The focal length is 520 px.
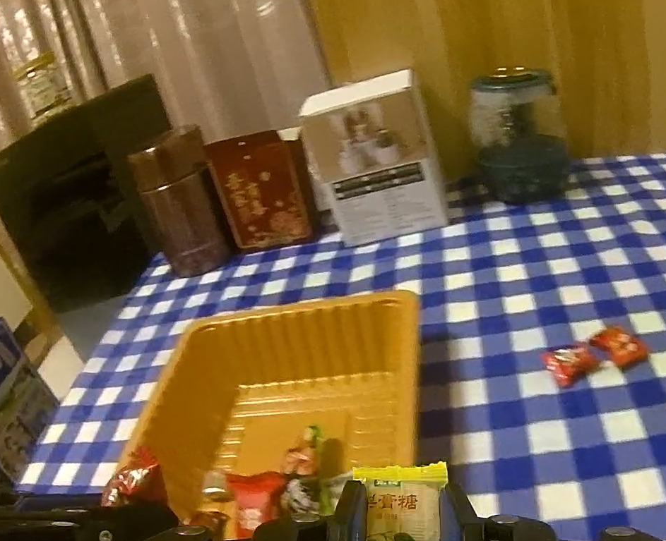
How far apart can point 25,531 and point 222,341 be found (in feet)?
1.23

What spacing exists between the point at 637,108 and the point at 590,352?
1.627 ft

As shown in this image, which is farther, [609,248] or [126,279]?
[126,279]

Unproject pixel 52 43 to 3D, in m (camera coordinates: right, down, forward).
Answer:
(-0.949, -0.800, 1.483)

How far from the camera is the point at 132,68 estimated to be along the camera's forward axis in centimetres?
156.9

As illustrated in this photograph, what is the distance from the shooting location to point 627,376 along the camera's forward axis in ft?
1.17

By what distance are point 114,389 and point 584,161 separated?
708 mm

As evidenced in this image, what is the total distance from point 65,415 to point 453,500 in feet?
1.82

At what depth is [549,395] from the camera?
368 millimetres

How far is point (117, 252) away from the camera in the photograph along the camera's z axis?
3.185 feet

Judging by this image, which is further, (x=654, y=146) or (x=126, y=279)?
(x=126, y=279)

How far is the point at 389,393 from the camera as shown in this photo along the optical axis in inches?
17.01

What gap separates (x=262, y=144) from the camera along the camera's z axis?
0.66 m

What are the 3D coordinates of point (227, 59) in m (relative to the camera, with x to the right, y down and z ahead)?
(-0.343, -0.672, 1.555)

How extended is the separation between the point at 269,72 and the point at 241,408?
133.9cm

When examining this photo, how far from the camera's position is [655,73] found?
0.64 metres

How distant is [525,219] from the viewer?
617mm

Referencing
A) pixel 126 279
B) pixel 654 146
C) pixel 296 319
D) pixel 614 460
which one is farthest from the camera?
pixel 126 279

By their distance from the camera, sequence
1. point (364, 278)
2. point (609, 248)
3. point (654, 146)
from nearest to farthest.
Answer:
1. point (609, 248)
2. point (364, 278)
3. point (654, 146)

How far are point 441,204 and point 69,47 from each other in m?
1.48

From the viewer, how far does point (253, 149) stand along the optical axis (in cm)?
66.8

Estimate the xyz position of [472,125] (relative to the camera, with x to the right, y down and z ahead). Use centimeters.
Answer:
(17.2, -19.0, 64.6)

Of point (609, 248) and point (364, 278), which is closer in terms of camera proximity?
point (609, 248)
